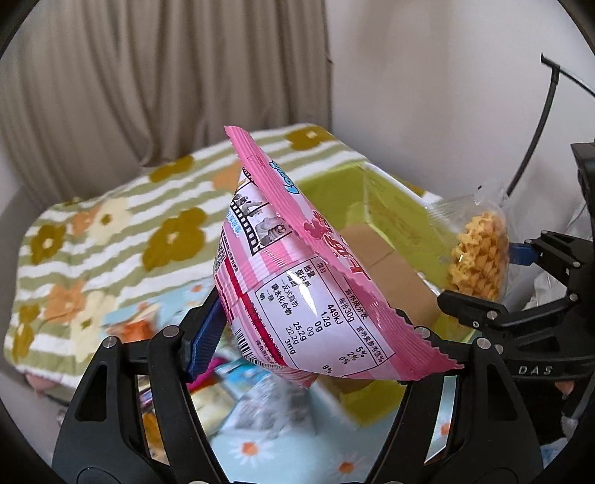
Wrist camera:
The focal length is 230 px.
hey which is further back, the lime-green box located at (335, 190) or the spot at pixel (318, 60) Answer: The farther one is the spot at pixel (318, 60).
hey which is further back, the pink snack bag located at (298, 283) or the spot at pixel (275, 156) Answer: The farther one is the spot at pixel (275, 156).
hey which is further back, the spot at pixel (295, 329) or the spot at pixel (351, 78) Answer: The farther one is the spot at pixel (351, 78).
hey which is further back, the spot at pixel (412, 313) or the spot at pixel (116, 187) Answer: The farther one is the spot at pixel (116, 187).
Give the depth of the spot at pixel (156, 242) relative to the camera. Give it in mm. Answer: That's 717 mm.
